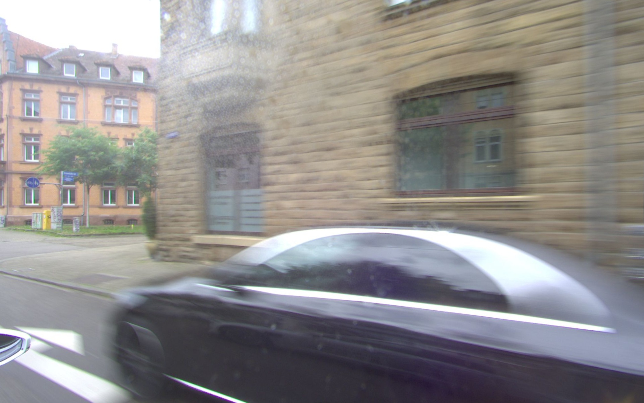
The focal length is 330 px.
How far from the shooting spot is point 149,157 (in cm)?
2163

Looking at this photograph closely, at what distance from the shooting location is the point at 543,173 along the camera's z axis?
5.00 meters

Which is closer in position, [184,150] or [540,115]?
[540,115]

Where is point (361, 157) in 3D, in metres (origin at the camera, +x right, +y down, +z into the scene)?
(0.76, -0.96, 6.47)

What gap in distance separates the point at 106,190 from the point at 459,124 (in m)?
34.8

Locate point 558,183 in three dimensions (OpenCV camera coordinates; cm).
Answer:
(354, -34, 494)

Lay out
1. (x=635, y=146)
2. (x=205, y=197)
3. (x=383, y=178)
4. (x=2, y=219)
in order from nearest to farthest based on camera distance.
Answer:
1. (x=635, y=146)
2. (x=383, y=178)
3. (x=205, y=197)
4. (x=2, y=219)

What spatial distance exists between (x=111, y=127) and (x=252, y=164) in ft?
73.5

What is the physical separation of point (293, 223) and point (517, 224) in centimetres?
420

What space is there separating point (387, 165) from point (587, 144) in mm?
2986

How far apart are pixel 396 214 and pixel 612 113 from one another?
132 inches

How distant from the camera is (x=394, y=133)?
6398mm

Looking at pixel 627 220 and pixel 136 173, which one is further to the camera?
pixel 136 173

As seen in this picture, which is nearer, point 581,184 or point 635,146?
point 635,146

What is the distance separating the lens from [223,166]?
12.4 metres

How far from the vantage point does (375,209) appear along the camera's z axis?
20.7 ft

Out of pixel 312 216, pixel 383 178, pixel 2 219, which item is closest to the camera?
pixel 383 178

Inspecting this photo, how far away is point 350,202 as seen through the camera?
6528mm

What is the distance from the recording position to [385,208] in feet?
20.4

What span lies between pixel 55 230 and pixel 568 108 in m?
24.9

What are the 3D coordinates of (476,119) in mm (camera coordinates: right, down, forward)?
(2673, -1470, 5725)

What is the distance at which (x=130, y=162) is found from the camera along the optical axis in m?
23.2

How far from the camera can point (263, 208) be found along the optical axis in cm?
805
